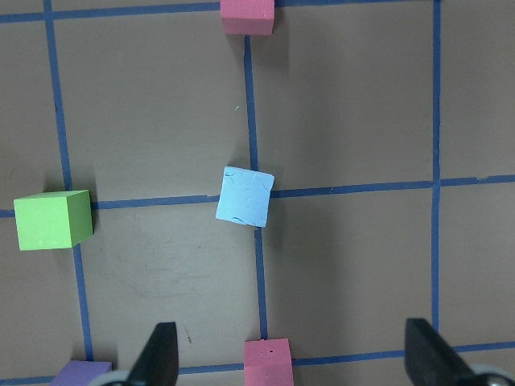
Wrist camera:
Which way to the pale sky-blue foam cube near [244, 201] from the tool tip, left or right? Left.
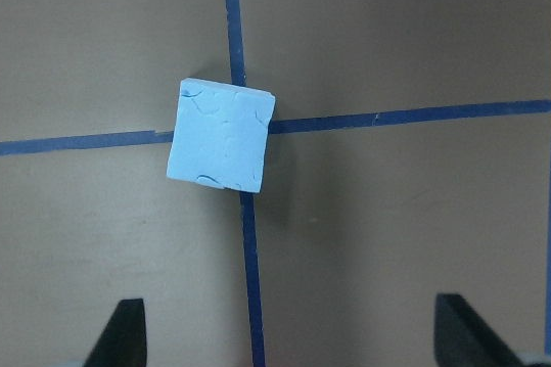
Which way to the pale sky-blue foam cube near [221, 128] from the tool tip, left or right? Left.
